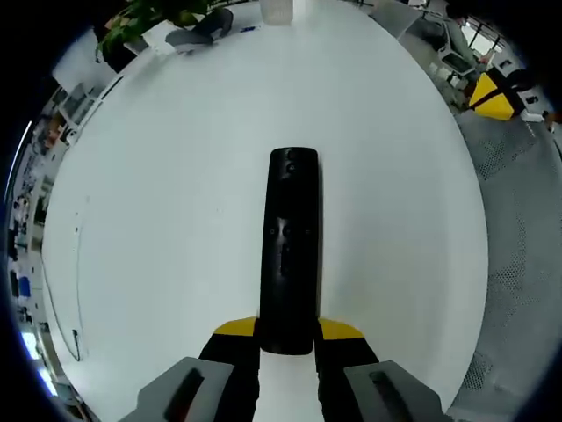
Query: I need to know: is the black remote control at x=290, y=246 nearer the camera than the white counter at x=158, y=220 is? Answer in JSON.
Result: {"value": true}
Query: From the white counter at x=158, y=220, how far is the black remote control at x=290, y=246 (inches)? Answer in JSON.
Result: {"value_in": 5.2}
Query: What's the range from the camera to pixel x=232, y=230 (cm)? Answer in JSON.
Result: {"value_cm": 14.1}
